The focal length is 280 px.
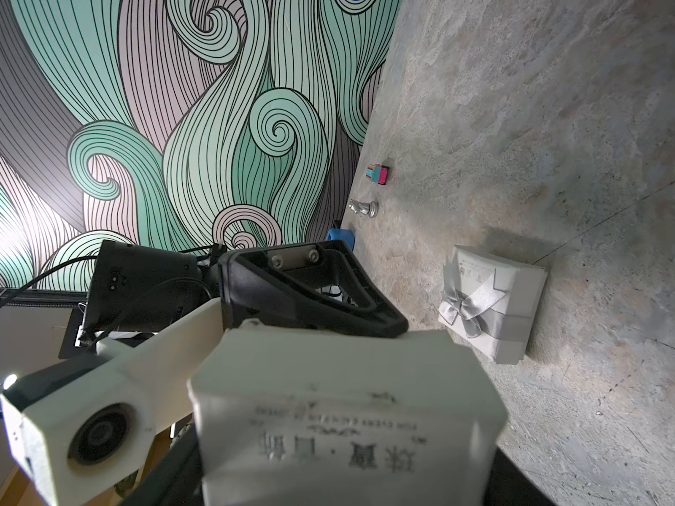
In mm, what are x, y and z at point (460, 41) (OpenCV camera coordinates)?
(152, -246, 357)

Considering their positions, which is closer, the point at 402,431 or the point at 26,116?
the point at 402,431

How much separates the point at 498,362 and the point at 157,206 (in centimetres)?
73.3

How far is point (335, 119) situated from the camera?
0.661 m

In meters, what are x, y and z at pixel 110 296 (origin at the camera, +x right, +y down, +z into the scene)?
(-0.138, 0.025, 0.168)

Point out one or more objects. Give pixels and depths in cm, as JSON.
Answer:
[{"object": "white box", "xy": [345, 394], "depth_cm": 6.4}, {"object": "grey bow", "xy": [475, 305], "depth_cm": 24.2}]

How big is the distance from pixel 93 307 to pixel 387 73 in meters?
0.581

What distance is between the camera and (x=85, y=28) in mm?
478

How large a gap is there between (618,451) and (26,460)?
0.968 ft

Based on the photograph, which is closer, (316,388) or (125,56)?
(316,388)

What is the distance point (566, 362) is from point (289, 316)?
21.4 cm

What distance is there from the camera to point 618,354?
185 mm

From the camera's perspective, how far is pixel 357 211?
0.525 m

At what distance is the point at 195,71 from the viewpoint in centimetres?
55.2

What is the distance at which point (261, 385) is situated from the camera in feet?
0.217

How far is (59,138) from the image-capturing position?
1.807 feet

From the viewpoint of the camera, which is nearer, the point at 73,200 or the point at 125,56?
the point at 125,56

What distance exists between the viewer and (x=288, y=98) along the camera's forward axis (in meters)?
0.618
